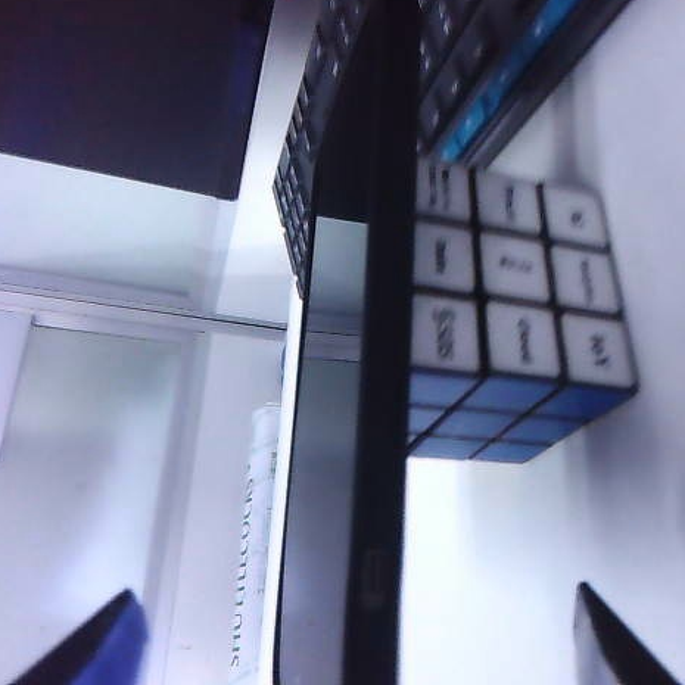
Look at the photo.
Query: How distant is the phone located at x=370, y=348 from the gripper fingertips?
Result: 0.038m
